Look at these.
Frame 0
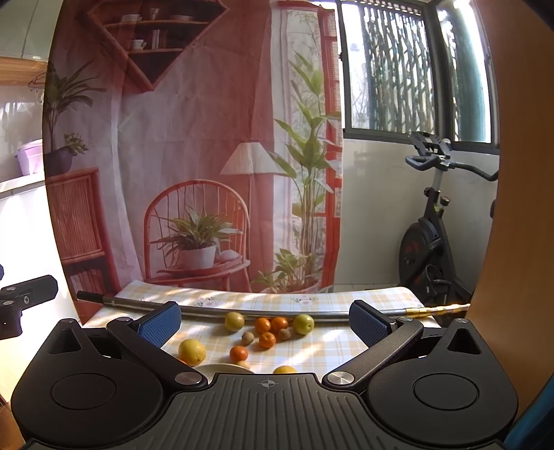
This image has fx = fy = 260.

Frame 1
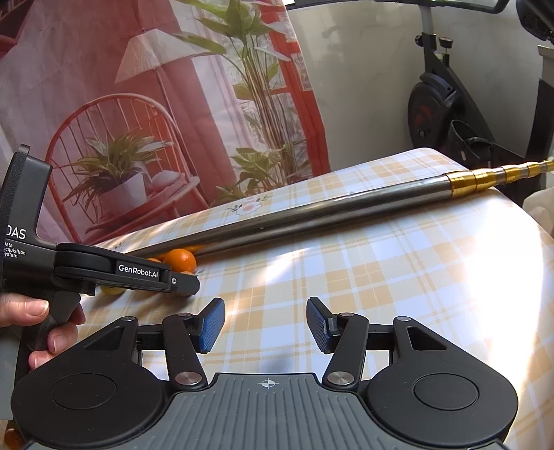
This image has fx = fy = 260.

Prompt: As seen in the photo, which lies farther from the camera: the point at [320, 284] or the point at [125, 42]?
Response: The point at [125, 42]

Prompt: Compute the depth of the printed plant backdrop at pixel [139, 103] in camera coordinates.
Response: About 56.6 cm

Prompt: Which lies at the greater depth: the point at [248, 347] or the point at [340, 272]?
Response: The point at [340, 272]

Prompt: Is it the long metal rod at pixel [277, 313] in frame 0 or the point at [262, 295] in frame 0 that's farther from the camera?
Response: The point at [262, 295] in frame 0

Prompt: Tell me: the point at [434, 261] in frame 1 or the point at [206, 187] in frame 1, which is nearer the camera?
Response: The point at [434, 261] in frame 1

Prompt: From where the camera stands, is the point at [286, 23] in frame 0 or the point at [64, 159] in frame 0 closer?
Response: The point at [64, 159] in frame 0

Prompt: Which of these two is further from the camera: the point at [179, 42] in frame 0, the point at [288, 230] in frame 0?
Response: The point at [288, 230] in frame 0

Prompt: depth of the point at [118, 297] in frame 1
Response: About 30.1 cm

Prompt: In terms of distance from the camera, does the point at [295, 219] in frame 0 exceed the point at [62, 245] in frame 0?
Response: Yes

